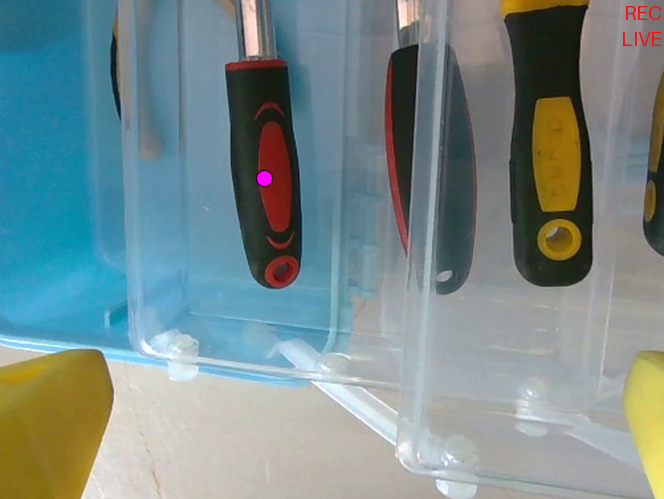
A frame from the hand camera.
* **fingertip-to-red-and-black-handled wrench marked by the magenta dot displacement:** Left: 2.9 cm, up: 1.0 cm and forward: 6.3 cm.
